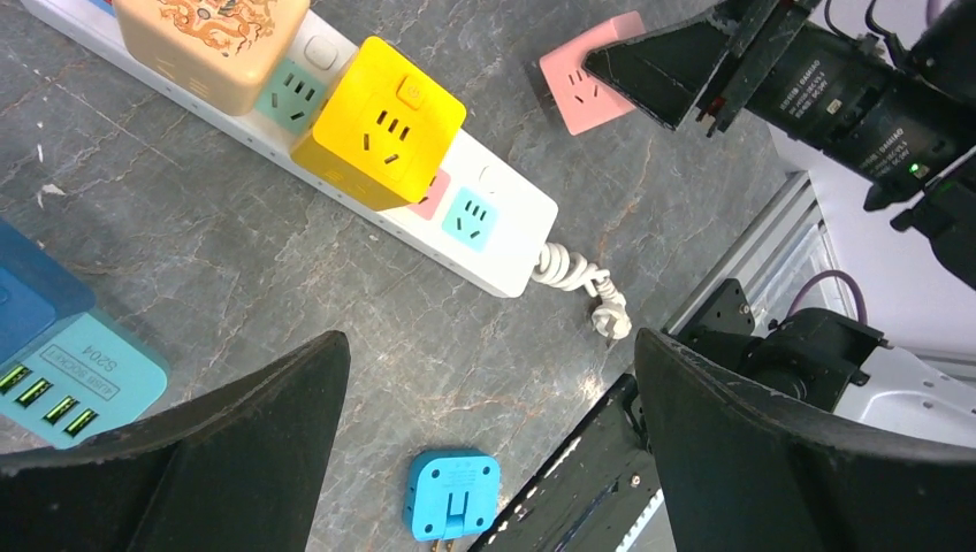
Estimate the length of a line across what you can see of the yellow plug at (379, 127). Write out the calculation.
Actual size ≈ 5.8 cm
Endpoints: (331, 96), (439, 166)
Apparent size = √((439 − 331)² + (166 − 96)²) = 129 px
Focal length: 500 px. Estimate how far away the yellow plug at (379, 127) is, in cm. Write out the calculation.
Depth = focal length × actual size / apparent size = 500 × 5.8 / 129 = 22.5 cm
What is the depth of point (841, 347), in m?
0.374
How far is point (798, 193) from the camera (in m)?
0.603
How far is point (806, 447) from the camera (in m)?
0.068
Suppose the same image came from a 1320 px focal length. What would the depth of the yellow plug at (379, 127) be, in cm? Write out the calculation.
Depth = focal length × actual size / apparent size = 1320 × 5.8 / 129 = 59.3 cm
